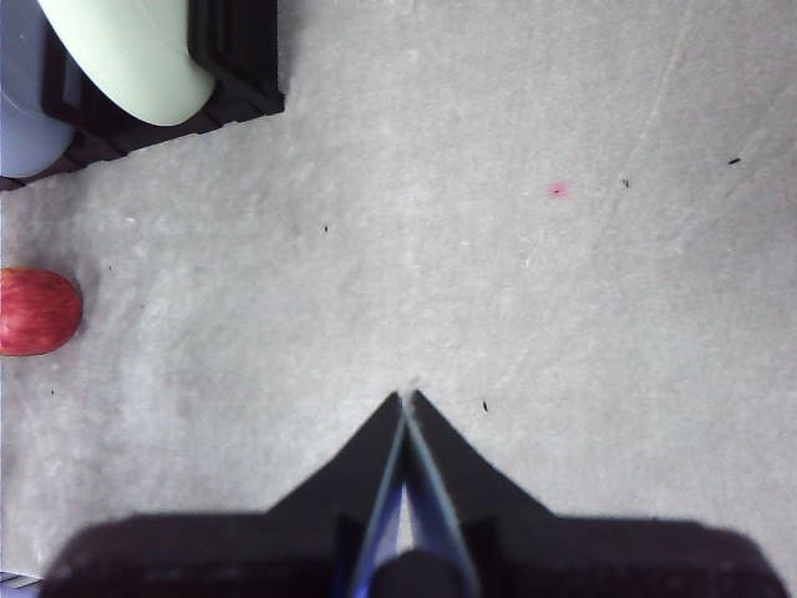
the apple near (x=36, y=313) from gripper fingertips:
16.6 inches.
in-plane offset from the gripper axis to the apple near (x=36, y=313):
Left 11.4 inches, then down 3.9 inches.
